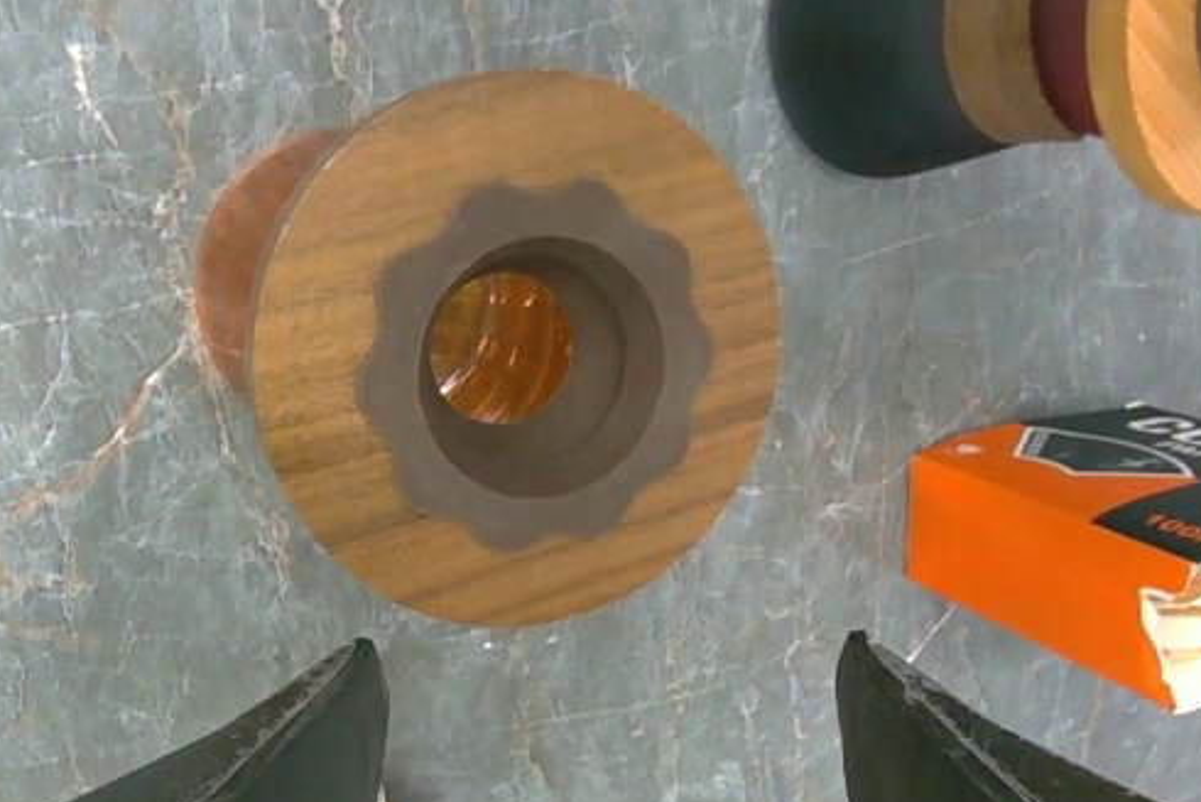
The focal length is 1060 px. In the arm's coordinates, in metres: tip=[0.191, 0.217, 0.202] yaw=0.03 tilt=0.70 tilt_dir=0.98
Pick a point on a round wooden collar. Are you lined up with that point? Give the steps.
Round wooden collar: at (530, 172)
Spot straight below the gripper: (484, 551)
Error right in the image ~ 0.011 m
Error up in the image ~ 0.066 m
Image right, in the arm's axes = (cos(yaw), sin(yaw)) = (cos(0.03), sin(0.03)) = (1.000, 0.030)
Image up, in the arm's axes = (-sin(yaw), cos(yaw)) = (-0.030, 1.000)
Move = error right * image right + error up * image up = 0.011 * (1.000, 0.030) + 0.066 * (-0.030, 1.000) = (0.009, 0.066) m
Target = tip + move = (0.191, 0.217) + (0.009, 0.066) = (0.200, 0.283) m
Distance to move = sqrt(0.009**2 + 0.066**2) = 0.067 m
Lined up (within 0.02 m)? 0.067 >= 0.02, so no
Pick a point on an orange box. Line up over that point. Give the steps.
Orange box: at (1072, 506)
Spot straight below the gripper: (484, 551)
Error right in the image ~ 0.228 m
Error up in the image ~ -0.039 m (measured in the arm's xy plane; from this camera angle, the point appears above the landing spot)
Image right, in the arm's axes = (cos(yaw), sin(yaw)) = (cos(0.03), sin(0.03)) = (1.000, 0.030)
Image up, in the arm's axes = (-sin(yaw), cos(yaw)) = (-0.030, 1.000)
Move = error right * image right + error up * image up = 0.228 * (1.000, 0.030) + (-0.039) * (-0.030, 1.000) = (0.229, -0.032) m
Target = tip + move = (0.191, 0.217) + (0.229, -0.032) = (0.420, 0.185) m
Distance to move = sqrt(0.229**2 + (-0.032)**2) = 0.231 m
Lined up before moving (within 0.02 m)? 0.231 >= 0.02, so no
